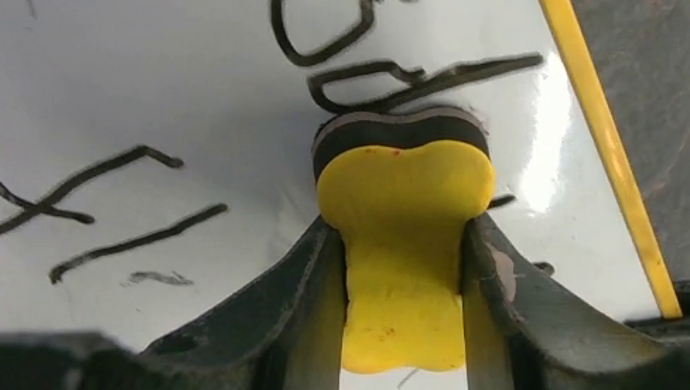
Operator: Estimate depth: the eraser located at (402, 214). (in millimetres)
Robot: Depth: 127 mm.
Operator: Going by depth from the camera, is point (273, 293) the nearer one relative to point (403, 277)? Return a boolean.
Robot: True
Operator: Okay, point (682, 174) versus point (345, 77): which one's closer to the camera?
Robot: That would be point (345, 77).
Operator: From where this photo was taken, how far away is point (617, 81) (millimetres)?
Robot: Around 412 mm.
